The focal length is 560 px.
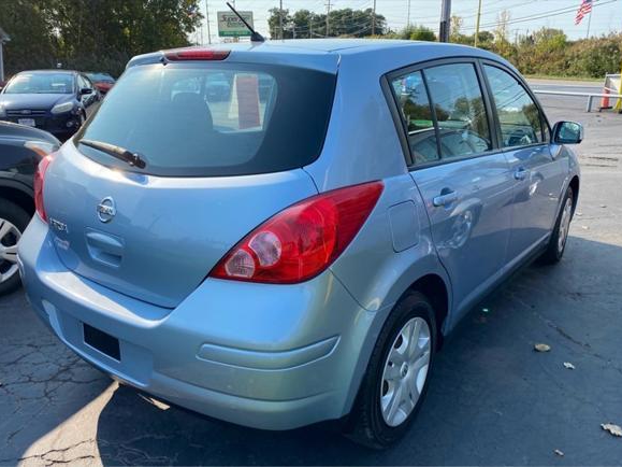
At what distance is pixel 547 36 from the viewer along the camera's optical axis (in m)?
67.1

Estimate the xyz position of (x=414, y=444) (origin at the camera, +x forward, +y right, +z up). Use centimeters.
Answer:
(261, 48, -98)

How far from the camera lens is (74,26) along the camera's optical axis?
1422 inches

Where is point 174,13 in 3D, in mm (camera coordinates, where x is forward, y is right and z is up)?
(37096, -9045, 14568)

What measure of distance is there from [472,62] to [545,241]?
181 cm

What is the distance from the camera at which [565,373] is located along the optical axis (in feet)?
10.7

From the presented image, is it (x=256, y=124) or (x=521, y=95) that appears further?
(x=521, y=95)

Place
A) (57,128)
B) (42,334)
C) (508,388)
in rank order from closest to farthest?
(508,388)
(42,334)
(57,128)

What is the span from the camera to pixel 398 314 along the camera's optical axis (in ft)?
7.63

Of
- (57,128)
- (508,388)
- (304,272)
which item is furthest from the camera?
(57,128)

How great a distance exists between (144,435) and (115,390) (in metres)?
0.45

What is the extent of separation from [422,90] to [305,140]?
92 cm

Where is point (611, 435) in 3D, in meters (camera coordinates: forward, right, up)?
(2.70, 1.44, -0.97)

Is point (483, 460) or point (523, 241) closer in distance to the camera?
point (483, 460)

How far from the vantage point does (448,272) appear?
2741 millimetres

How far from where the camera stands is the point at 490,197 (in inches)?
121

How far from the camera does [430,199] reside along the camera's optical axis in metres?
2.50

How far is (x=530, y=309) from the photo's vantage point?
409 cm

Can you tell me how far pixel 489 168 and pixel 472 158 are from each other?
6.8 inches

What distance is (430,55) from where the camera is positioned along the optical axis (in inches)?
112

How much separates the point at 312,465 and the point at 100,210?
1420mm

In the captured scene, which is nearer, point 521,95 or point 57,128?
point 521,95

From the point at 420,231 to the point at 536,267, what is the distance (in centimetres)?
294
